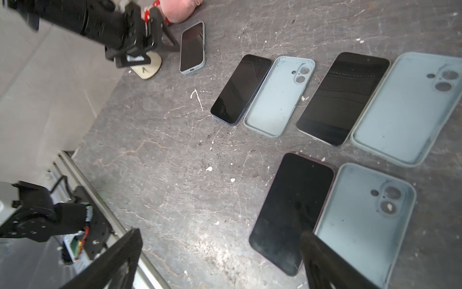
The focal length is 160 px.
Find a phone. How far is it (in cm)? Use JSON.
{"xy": [331, 114], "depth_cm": 24.8}
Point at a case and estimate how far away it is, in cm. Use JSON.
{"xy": [278, 95], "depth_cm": 30.0}
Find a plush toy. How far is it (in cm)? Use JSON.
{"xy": [175, 10], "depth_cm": 46.5}
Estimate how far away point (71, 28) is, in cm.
23.1
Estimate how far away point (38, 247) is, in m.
0.44
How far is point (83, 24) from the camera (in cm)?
23.3
